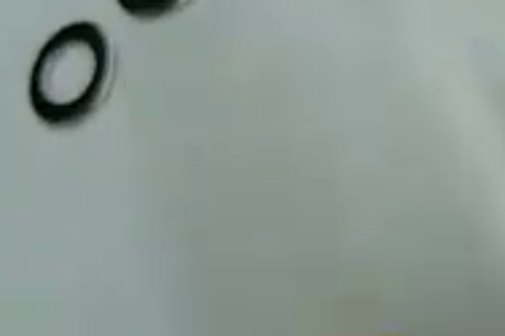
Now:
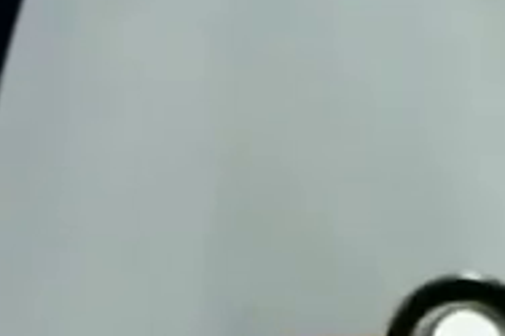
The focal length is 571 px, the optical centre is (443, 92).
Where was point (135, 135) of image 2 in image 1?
out of view
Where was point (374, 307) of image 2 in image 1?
out of view
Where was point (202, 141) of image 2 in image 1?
out of view
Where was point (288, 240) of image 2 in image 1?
out of view
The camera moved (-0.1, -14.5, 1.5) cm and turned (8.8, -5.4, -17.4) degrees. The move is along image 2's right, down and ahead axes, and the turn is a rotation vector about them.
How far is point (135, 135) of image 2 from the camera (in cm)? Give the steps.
In image 1: out of view, so can't triangulate
Estimated depth ≈ 21.8 cm
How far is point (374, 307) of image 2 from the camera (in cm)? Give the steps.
In image 1: out of view, so can't triangulate
Estimated depth ≈ 18.8 cm
